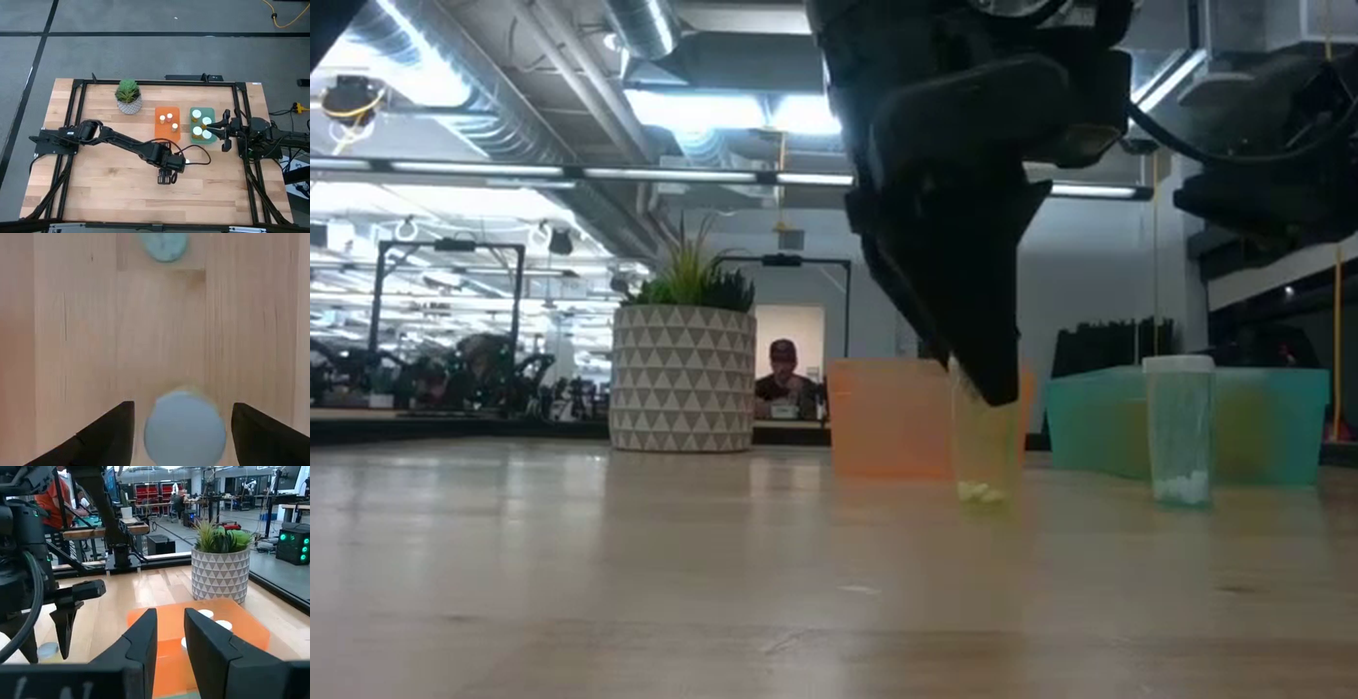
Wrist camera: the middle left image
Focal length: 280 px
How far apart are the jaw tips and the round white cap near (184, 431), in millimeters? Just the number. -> 19
